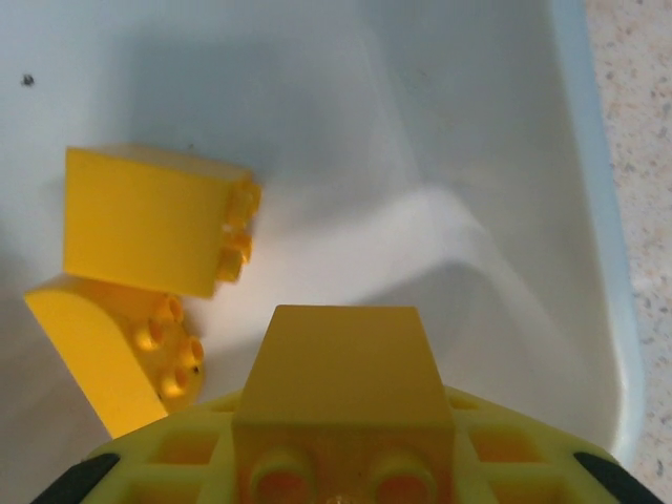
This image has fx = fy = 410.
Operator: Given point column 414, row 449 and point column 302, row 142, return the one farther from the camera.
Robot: point column 302, row 142
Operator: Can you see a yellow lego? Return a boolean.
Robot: True
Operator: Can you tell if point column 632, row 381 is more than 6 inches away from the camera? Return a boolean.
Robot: False
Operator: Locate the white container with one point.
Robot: column 504, row 159
